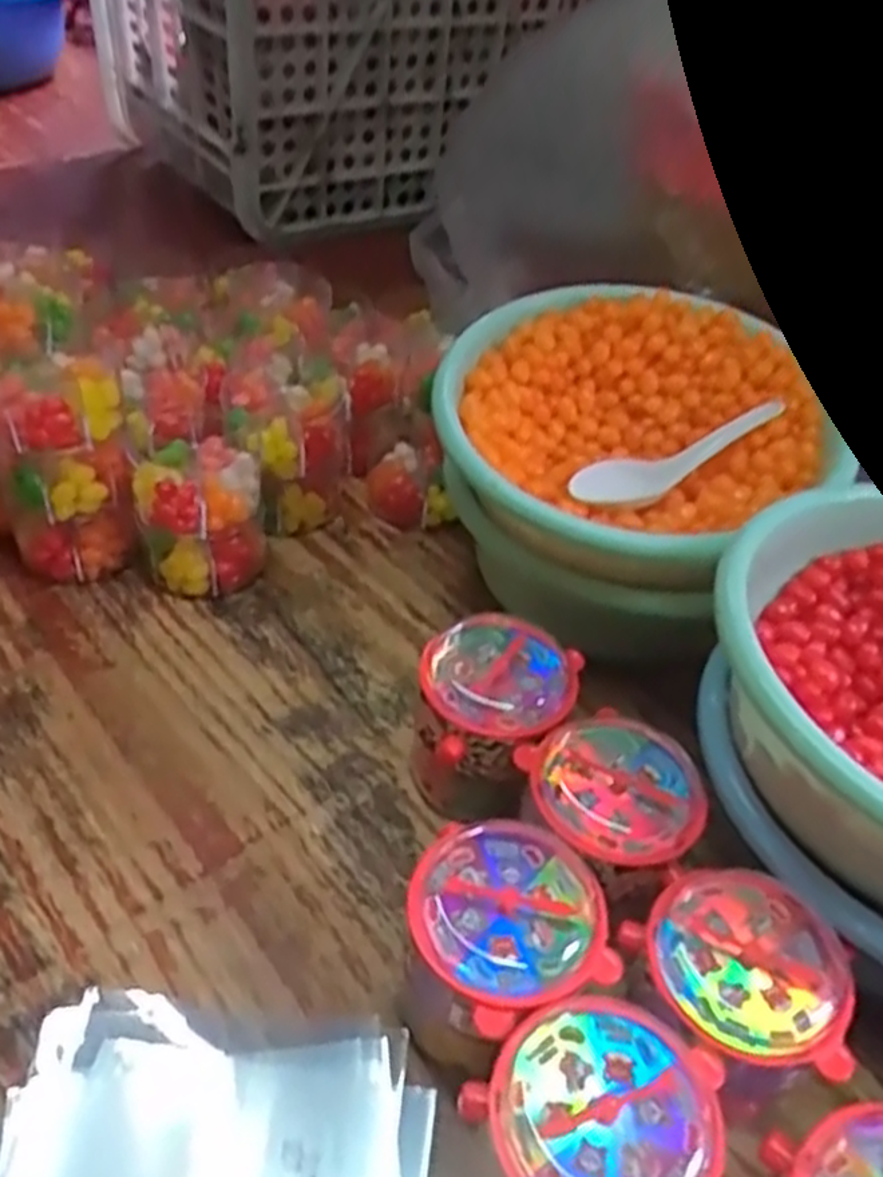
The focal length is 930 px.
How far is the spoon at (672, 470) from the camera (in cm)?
44.3
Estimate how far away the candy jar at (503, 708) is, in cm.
40.8
